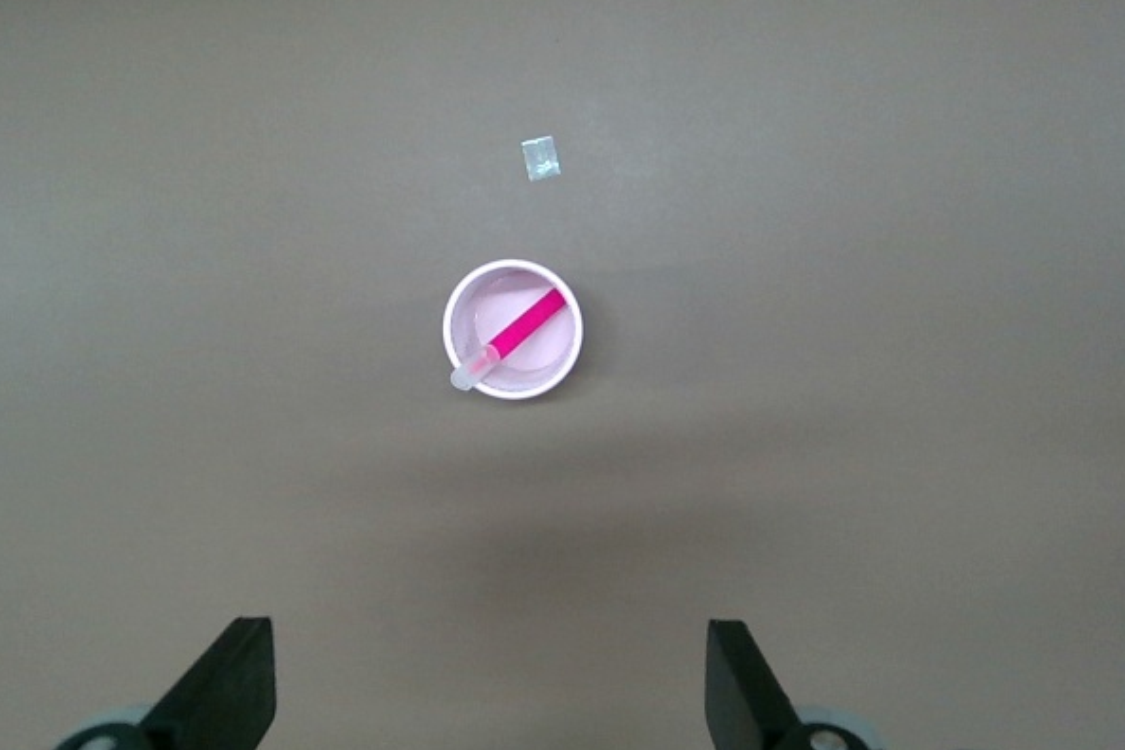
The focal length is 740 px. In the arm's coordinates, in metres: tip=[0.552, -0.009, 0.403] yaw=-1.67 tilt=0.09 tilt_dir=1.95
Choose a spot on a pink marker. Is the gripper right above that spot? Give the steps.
Pink marker: at (527, 322)
Spot straight below the gripper: (568, 372)
Error right in the image ≈ -0.027 m
Error up in the image ≈ 0.041 m
Image right, in the arm's axes = (cos(yaw), sin(yaw)) = (cos(-1.67), sin(-1.67)) = (-0.099, -0.995)
Image up, in the arm's axes = (-sin(yaw), cos(yaw)) = (0.995, -0.099)
Move = error right · image right + error up · image up = -0.027 · (-0.099, -0.995) + 0.041 · (0.995, -0.099) = (0.043, 0.023) m
New position = tip + move = (0.552, -0.009) + (0.043, 0.023) = (0.595, 0.014) m
Length of the move = √(0.043² + 0.023²) = 0.049 m
Lined up (within 0.02 m)? 0.049 ≥ 0.02, so no
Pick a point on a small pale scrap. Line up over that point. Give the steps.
Small pale scrap: at (540, 150)
Spot straight below the gripper: (568, 372)
Error right in the image ≈ -0.018 m
Error up in the image ≈ 0.165 m
Image right, in the arm's axes = (cos(yaw), sin(yaw)) = (cos(-1.67), sin(-1.67)) = (-0.099, -0.995)
Image up, in the arm's axes = (-sin(yaw), cos(yaw)) = (0.995, -0.099)
Move = error right · image right + error up · image up = -0.018 · (-0.099, -0.995) + 0.165 · (0.995, -0.099) = (0.166, 0.002) m
New position = tip + move = (0.552, -0.009) + (0.166, 0.002) = (0.718, -0.007) m
Length of the move = √(0.166² + 0.002²) = 0.166 m
Lined up before the move (within 0.02 m)? 0.166 ≥ 0.02, so no
